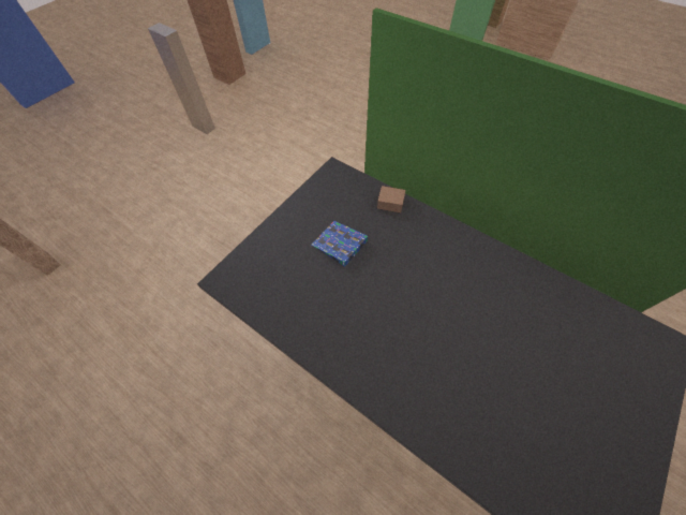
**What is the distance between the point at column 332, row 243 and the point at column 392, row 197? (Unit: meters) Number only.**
0.232

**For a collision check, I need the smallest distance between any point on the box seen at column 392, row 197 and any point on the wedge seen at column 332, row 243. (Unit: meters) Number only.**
0.117

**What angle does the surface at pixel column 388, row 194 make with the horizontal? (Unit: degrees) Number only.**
0

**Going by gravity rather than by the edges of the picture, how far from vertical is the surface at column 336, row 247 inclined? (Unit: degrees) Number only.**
79

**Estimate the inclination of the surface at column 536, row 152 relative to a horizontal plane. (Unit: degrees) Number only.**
90

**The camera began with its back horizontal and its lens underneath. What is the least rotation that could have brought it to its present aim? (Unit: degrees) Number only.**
32

